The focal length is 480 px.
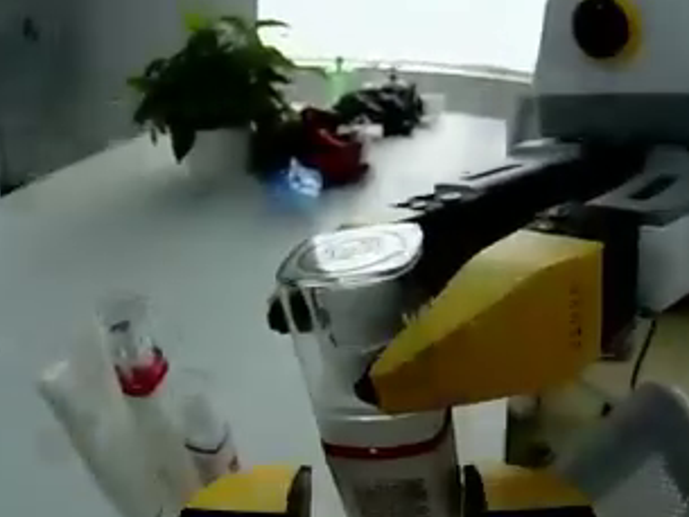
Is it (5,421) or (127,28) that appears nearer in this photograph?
(5,421)

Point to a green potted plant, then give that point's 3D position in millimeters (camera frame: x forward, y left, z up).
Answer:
(211,89), at (873, 264, 331)

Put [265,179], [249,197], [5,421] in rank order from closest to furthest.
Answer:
[5,421] → [249,197] → [265,179]

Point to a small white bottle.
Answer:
(206,441)

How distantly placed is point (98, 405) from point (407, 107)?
1371mm

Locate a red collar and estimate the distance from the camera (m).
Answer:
(138,384), 0.275 m

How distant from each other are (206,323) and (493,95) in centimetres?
188.7

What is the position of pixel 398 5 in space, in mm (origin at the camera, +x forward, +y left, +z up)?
(1984, -237, 1171)

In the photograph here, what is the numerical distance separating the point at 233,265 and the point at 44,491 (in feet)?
1.359

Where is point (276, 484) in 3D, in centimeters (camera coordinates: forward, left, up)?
(9.9, 1.6, -5.1)

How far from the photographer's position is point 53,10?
2.258 meters

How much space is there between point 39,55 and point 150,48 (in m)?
0.929

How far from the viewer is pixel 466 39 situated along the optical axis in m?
1.986

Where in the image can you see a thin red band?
(376, 452)

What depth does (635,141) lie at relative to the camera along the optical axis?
0.137m

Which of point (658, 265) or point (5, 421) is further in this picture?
point (5, 421)

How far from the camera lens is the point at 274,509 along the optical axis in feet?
0.291

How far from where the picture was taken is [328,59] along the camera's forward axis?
85.37 inches

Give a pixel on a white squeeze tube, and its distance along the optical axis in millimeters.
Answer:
(105, 434), 233 millimeters

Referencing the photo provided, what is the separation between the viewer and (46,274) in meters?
0.644

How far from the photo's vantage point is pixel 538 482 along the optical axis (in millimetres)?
92

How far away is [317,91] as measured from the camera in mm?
1598
